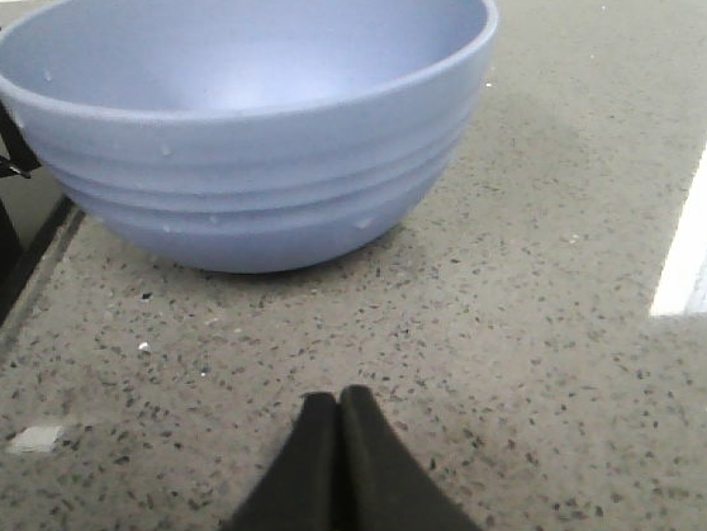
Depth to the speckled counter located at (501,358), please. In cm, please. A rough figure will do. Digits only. 18
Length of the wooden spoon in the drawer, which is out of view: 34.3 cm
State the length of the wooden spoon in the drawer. The wooden spoon in the drawer is 34.3 cm long.
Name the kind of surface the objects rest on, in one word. Countertop
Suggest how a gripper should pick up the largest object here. Pinch its rim with one finger inside and one outside, then lift slowly while keeping it level.
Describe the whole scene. A light blue bowl with ridges around its outside sits on a speckled countertop. Something dark is partly visible at the left edge, and bright light reflects off the counter on the right. Dark gripper fingertips show at the bottom of the view.
